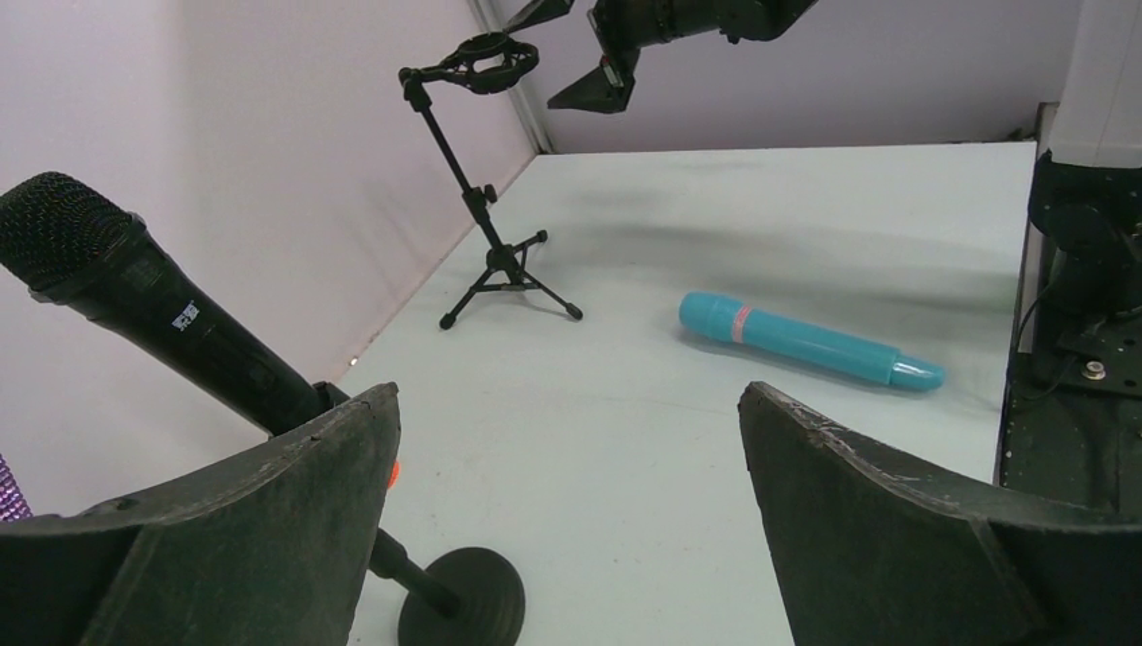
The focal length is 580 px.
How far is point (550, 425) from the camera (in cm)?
58.6
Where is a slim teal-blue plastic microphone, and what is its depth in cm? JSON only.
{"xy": [715, 315], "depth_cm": 56.7}
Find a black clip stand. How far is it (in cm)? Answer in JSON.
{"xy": [485, 81], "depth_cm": 55.4}
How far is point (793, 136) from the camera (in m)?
0.831
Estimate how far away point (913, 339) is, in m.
0.512
